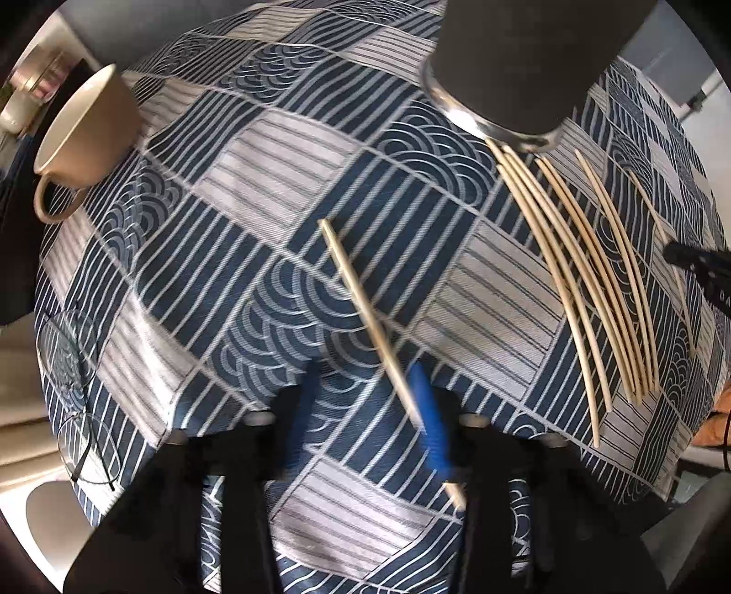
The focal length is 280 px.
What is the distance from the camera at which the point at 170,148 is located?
0.142m

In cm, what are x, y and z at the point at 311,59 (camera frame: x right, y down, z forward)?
(-4.0, -17.9, 15.3)

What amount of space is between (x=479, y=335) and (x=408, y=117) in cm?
13.2

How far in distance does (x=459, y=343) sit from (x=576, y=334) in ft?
0.247

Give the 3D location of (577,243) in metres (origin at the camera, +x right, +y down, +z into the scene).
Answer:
(0.130, -0.033, 0.132)

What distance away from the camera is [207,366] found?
0.124m

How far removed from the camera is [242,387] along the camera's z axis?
0.123 meters

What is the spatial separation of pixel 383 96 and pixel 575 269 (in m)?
0.161

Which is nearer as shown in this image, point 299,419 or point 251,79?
point 299,419

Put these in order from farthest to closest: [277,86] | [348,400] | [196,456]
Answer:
[277,86], [348,400], [196,456]

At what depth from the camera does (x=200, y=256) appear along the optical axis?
0.432ft

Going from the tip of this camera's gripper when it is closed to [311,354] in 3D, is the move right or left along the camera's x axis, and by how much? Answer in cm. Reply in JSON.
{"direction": "left", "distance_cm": 2.4}

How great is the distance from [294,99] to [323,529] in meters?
0.257

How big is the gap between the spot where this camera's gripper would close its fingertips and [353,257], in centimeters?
5.4

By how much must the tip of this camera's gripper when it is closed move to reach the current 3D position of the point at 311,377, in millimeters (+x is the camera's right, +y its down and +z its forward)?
(-22, -1, -15)

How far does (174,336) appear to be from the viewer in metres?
0.125

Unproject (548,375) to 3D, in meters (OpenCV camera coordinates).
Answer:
(0.101, 0.043, 0.126)

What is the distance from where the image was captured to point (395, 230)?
13.5 cm

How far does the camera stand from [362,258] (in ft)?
0.435

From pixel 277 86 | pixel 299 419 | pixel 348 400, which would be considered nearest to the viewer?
pixel 299 419

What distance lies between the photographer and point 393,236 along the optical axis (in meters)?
0.134

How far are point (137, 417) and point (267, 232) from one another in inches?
5.48

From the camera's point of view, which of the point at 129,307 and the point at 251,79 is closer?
the point at 129,307

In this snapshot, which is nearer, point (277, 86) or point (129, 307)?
point (129, 307)

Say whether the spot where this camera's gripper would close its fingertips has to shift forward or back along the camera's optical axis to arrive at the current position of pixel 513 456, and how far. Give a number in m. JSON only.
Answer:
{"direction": "back", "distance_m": 0.068}

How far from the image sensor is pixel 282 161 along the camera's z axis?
0.140 meters

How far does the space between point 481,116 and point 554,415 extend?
182 mm
